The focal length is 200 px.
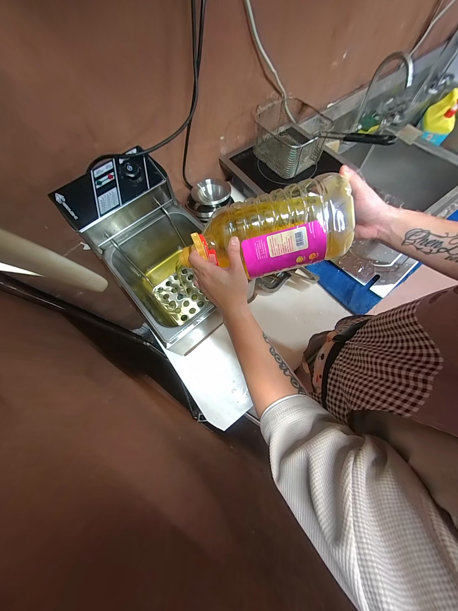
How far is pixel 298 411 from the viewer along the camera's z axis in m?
0.267

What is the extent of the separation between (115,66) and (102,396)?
714 millimetres

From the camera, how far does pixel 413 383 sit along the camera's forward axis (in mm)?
214

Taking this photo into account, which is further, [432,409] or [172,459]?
[172,459]

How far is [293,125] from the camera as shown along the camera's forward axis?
782mm

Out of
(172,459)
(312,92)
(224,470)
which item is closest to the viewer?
(172,459)

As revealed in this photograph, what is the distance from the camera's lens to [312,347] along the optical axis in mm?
493

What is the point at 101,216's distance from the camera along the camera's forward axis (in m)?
0.469

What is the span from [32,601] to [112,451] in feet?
0.412

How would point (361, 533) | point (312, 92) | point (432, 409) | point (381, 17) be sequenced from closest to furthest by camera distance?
point (361, 533)
point (432, 409)
point (381, 17)
point (312, 92)

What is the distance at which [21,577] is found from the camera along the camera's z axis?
10.8 cm

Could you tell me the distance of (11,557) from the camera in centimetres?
11.1

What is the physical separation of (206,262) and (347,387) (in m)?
0.297

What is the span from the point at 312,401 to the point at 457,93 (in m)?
1.713

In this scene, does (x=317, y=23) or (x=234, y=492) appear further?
(x=317, y=23)

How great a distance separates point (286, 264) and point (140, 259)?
46.6cm

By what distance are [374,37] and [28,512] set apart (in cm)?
148.9

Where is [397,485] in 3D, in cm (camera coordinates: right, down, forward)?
(14.5, 15.4, 17.0)

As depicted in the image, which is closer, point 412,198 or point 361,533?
point 361,533

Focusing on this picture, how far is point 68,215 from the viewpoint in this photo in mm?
453

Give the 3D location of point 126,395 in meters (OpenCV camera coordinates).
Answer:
(-0.208, 0.182, 0.400)

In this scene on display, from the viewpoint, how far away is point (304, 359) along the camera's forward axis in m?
0.493

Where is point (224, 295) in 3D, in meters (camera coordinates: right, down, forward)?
(-0.008, -0.018, 0.336)
